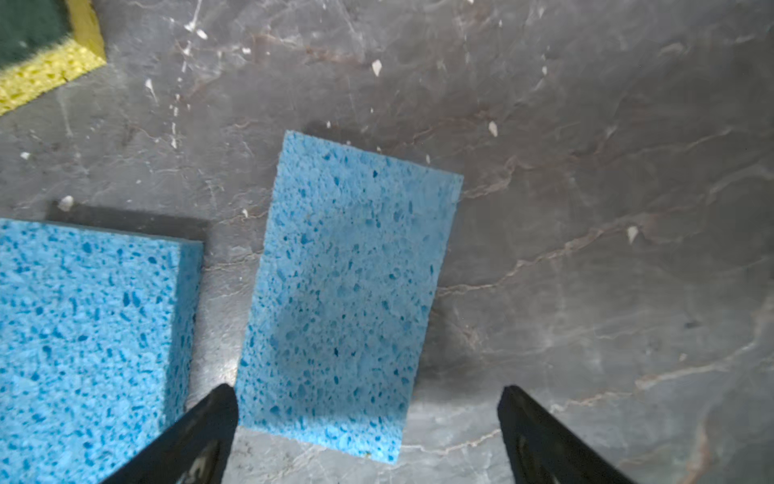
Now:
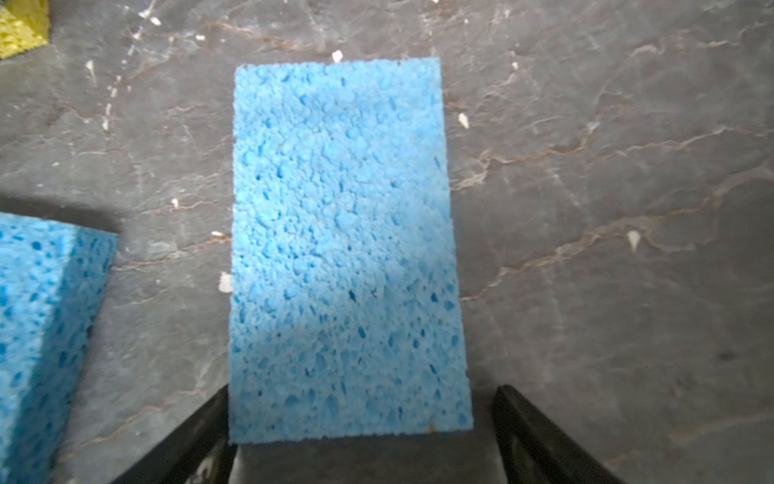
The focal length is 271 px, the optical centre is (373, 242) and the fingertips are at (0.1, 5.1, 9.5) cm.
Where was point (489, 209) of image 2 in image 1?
[512, 211]
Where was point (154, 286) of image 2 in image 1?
[238, 283]
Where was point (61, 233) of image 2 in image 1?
[169, 249]
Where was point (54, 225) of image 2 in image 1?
[163, 243]
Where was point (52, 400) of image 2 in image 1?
[180, 369]
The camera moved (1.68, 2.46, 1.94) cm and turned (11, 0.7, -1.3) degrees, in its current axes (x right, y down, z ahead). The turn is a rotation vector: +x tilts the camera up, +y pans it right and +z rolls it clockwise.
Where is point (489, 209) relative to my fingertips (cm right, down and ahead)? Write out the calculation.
Same point in image 1: (512, 211)
Lens distortion: small
Corrected for the turn = (512, 211) rotated by (-11, -0.7, 1.3) degrees = (508, 266)
Shift in y = 266 − 209 = 57 px
Pixels from centre = 266 − 242 = 24 px
Depth = (focal length × move down − pixels from centre × move ahead) / shift = (271 × 2.46 − 24 × 1.94) / 57 = (666.66 − 46.56) / 57 = 620.1 / 57 = 10.9 cm
Right of the camera = (x − centre x) × depth / focal length = (489 − 373) × 10.9 / 271 = 4.7 cm
Down from the camera = (y − centre y) × depth / focal length = (209 − 242) × 10.9 / 271 = -1.3 cm
From the fingertips = (right, down, depth) − fingertips = (4.7, -1.3, 10.9) − (0.1, 5.1, 9.5) = (4.6, -6.4, 1.4) cm
Between the fingers? no
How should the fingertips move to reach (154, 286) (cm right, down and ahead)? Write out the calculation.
Same point in image 1: (238, 283)
Lens distortion: small
Corrected for the turn = (238, 283) rotated by (-11, -0.7, 1.3) degrees = (226, 336)
Shift in x = 226 − 154 = 72 px
Pixels from centre = 226 − 373 = -147 px
Depth = (focal length × move right − pixels from centre × move ahead) / shift = (271 × 1.68 − (-147) × 1.94) / 72 = (455.28 − (-285.18)) / 72 = 740.46 / 72 = 10.3 cm
Right of the camera = (x − centre x) × depth / focal length = (154 − 373) × 10.3 / 271 = -8.3 cm
Down from the camera = (y − centre y) × depth / focal length = (286 − 242) × 10.3 / 271 = 1.7 cm
From the fingertips = (right, down, depth) − fingertips = (-8.3, 1.7, 10.3) − (0.1, 5.1, 9.5) = (-8.4, -3.4, 0.8) cm
Between the fingers? no
